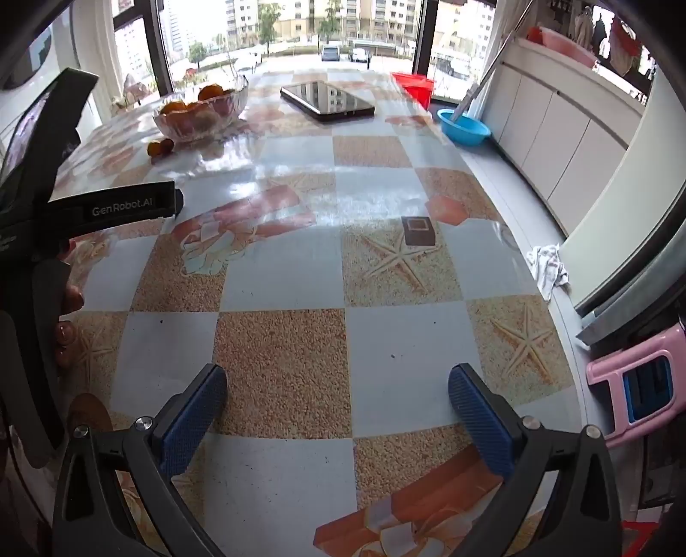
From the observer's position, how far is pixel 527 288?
0.436ft

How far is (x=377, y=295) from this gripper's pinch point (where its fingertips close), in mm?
41

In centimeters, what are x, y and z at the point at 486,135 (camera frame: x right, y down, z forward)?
(91.0, -95.2, 119.1)

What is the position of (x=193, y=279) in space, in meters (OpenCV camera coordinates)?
(-0.084, -0.008, 0.139)

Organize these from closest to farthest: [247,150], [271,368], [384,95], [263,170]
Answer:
[271,368] → [263,170] → [247,150] → [384,95]

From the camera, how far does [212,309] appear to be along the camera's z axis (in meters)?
0.129

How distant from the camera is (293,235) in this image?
15.8 centimetres

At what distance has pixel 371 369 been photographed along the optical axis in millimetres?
112

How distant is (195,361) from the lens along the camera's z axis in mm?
113

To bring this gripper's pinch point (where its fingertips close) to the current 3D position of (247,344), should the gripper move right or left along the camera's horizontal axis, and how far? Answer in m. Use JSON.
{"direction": "left", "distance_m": 0.043}

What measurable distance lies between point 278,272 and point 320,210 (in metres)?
0.058

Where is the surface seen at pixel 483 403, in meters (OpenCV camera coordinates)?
(0.051, 0.039, 0.075)

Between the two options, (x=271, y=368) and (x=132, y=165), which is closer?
(x=271, y=368)

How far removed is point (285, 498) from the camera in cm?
7.9

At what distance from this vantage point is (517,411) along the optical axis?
93 millimetres

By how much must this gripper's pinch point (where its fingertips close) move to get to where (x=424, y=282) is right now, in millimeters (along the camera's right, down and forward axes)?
(47, -42, 8)

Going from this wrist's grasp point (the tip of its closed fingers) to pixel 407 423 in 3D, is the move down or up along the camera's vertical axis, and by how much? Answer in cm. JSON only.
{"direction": "down", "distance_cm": 1.8}

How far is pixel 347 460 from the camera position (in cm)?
8.9

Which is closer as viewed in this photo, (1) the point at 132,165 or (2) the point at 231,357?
(2) the point at 231,357

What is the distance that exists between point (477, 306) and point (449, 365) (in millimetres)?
39

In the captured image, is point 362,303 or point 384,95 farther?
point 384,95

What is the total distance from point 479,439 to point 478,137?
1.730 metres

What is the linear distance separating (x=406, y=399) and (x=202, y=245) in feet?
0.487

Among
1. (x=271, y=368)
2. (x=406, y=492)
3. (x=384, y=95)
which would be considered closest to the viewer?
(x=406, y=492)

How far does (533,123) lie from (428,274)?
5.045 feet

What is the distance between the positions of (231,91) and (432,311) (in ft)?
1.180

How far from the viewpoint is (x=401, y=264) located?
14.5 centimetres
